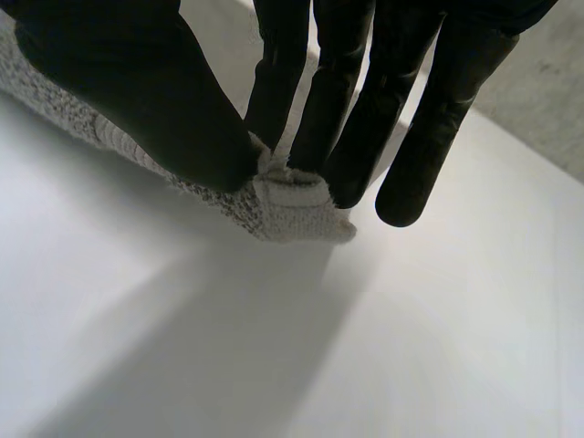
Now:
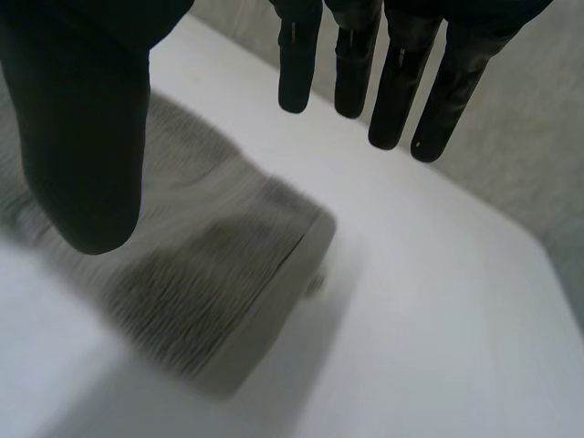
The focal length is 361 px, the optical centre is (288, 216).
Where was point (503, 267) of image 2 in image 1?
[572, 226]
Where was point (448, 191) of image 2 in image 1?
[523, 154]
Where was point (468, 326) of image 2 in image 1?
[531, 263]
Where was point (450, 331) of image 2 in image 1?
[514, 263]
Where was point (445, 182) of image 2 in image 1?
[520, 146]
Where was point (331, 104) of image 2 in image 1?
hidden
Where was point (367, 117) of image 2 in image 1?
hidden
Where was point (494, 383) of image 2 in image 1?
[550, 308]
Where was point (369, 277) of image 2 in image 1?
[445, 211]
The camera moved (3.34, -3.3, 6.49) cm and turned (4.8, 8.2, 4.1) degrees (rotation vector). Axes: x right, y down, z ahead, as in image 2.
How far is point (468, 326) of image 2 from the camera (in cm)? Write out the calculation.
In image 1: (531, 263)
Lens distortion: small
With the camera's turn undone = (531, 263) rotated by (-4.8, -8.2, -4.1) degrees = (468, 274)
Shift in y = 274 - 326 = -52 px
Pixels from centre = 274 - 216 = 58 px
Depth = (focal length * move down - pixels from centre * move ahead) / shift = (361 * (-3.3) - 58 * 6.49) / (-52) = (-1191.3 - 376.42) / (-52) = -1567.72 / (-52) = 30.1 cm
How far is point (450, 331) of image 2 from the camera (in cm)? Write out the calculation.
In image 1: (514, 263)
Lens distortion: small
With the camera's turn undone = (514, 263) rotated by (-4.8, -8.2, -4.1) degrees = (453, 276)
Shift in y = 276 - 331 = -55 px
Pixels from centre = 276 - 216 = 60 px
Depth = (focal length * move down - pixels from centre * move ahead) / shift = (361 * (-3.3) - 60 * 6.49) / (-55) = (-1191.3 - 389.4) / (-55) = -1580.7 / (-55) = 28.7 cm
